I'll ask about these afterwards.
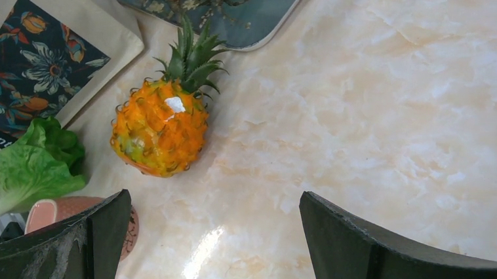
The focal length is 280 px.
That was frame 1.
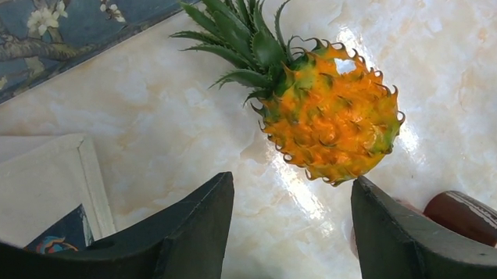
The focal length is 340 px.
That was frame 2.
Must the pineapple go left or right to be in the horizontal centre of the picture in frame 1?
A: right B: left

A

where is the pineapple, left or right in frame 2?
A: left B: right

B

